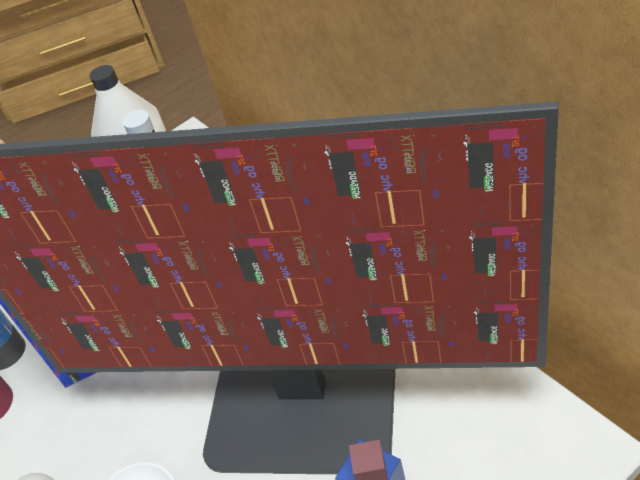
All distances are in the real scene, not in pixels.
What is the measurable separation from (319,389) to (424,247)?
0.954ft

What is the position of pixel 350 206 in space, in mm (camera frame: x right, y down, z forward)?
(26, -28, 674)

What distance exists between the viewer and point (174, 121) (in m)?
2.647

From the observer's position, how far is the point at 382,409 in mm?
915

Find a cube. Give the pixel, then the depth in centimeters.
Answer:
(368,461), 68.4 centimeters

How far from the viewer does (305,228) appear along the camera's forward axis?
0.701m

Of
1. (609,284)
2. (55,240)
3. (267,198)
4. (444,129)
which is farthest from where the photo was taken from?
(609,284)

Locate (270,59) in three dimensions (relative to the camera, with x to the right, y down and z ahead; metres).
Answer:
(-0.071, -0.260, 1.143)

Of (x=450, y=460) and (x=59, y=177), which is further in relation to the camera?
(x=450, y=460)

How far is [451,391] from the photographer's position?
0.926 m

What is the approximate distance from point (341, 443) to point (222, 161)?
1.303 feet

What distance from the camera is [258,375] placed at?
978mm

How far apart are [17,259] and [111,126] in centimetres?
24.6

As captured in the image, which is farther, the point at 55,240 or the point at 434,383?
the point at 434,383

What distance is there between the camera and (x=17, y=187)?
0.699 metres

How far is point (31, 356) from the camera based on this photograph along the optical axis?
1.077 meters

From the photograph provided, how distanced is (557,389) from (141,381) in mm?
511

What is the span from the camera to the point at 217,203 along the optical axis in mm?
688
